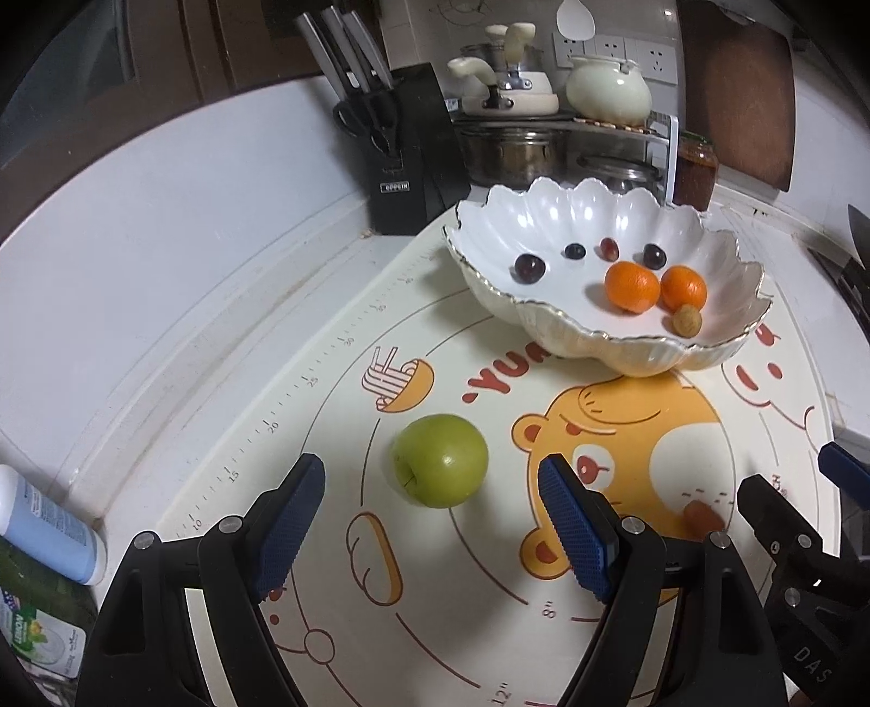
Relative to the white scalloped bowl at (548,326), the black knife block at (416,168) in camera depth is farther.
toward the green apple, the camera-relative depth direction for the black knife block at (416,168): closer
To be in the horizontal centre of the wrist-camera image, the small brown fruit at (687,322) would need to be nudged to the left.
